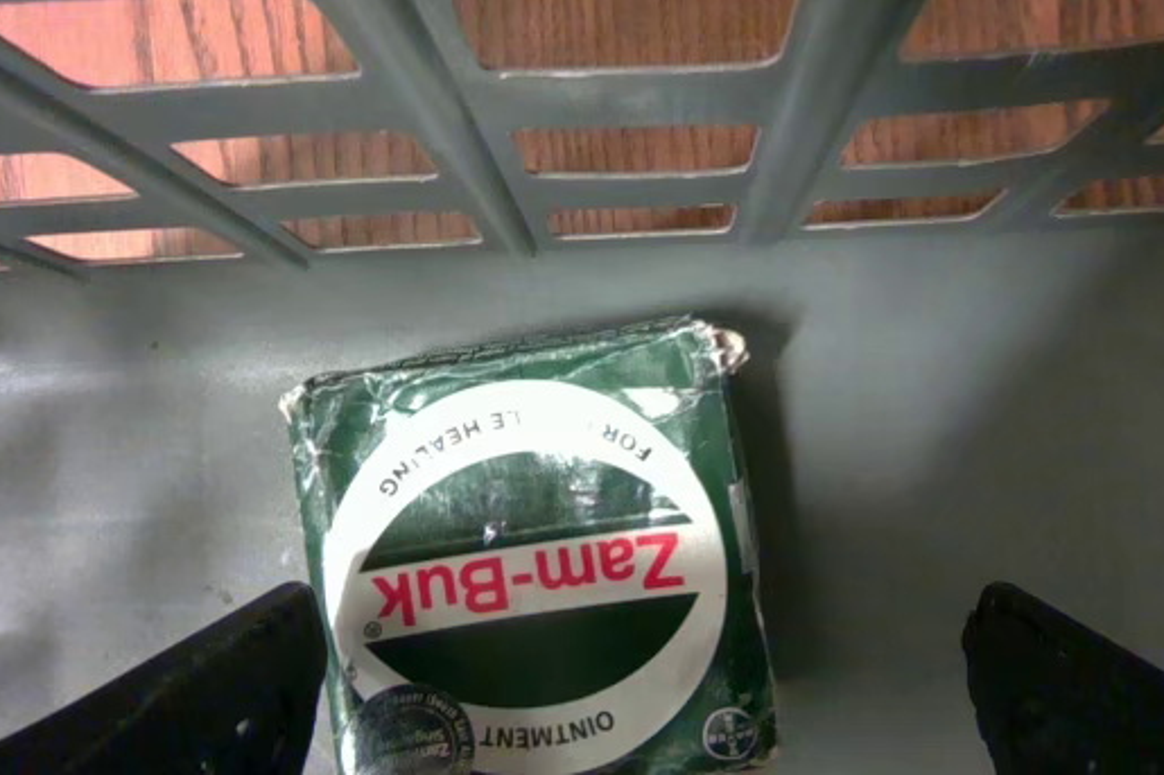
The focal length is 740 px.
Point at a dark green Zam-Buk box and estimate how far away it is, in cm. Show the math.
Pixel: (534, 559)
Edges: (313, 577), (750, 541)
Size in pixels = sqrt((750 - 313)**2 + (577 - 541)**2) = 438 px
Actual size ~ 6.2 cm
Distance = focal length * actual size / size in pixels = 740 * 6.2 / 438 = 10.5 cm
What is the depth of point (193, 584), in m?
0.124
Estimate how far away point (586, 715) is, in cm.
10.1
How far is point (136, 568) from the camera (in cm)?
12.4
